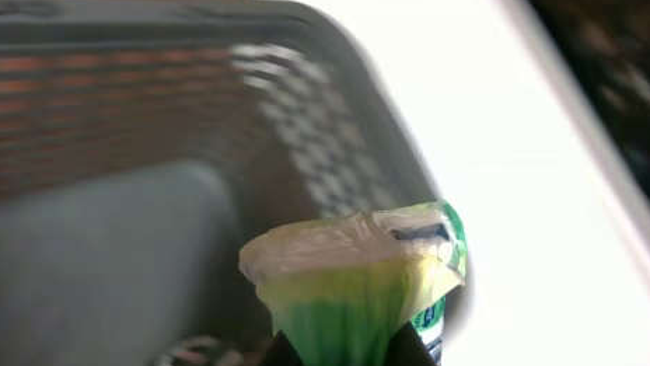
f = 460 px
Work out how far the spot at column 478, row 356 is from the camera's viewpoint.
59.1 cm, roughly.
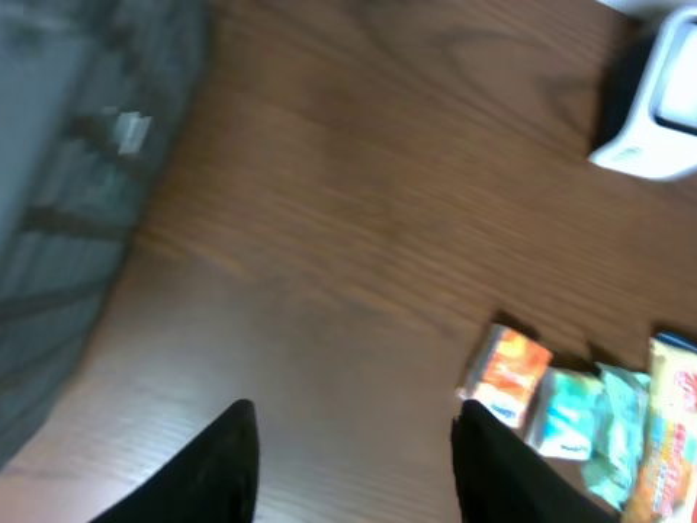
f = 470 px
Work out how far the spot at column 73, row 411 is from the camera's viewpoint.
36.1 cm, roughly.
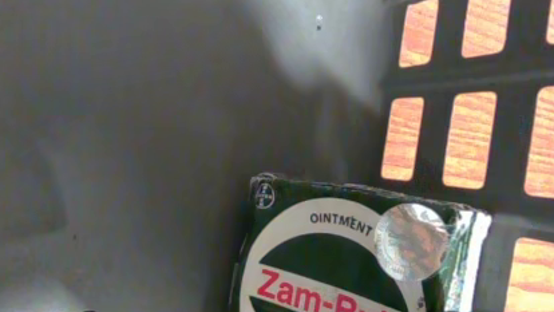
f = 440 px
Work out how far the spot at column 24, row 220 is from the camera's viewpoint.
11.4 cm, roughly.
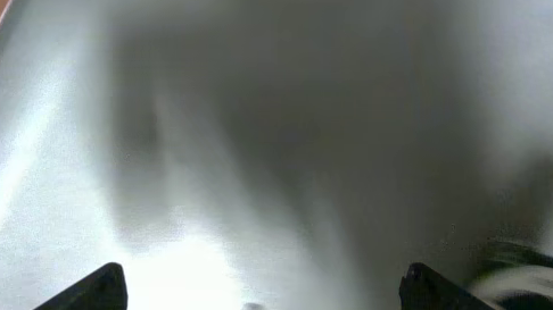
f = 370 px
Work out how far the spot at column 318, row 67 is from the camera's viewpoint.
13.6 cm, roughly.
